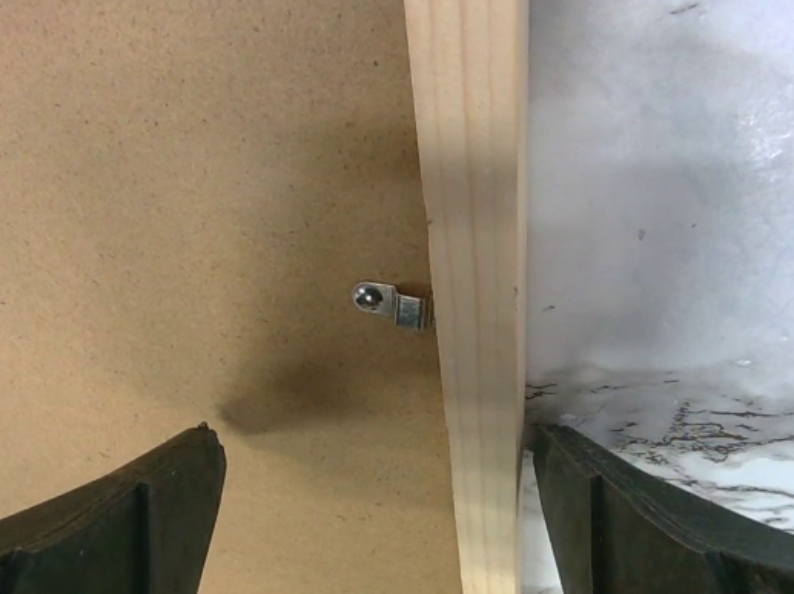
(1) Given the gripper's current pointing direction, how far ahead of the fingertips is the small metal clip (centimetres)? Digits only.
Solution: 1.2
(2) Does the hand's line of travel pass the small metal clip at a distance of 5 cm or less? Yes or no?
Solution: Yes
